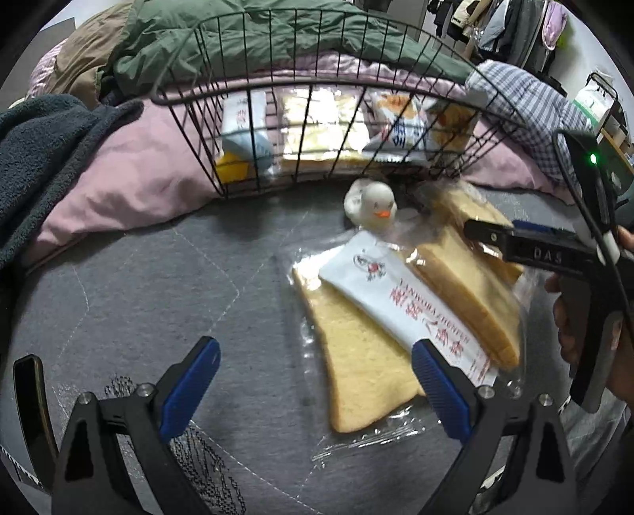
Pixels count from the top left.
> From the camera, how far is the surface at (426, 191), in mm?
Close to 208 mm.
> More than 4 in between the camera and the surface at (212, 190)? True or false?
True.
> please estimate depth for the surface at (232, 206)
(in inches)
That's 8.1 in.
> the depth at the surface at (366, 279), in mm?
149 mm or so.
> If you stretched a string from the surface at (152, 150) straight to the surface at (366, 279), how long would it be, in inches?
I get 9.5 in.
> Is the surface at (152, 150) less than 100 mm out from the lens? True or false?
False.
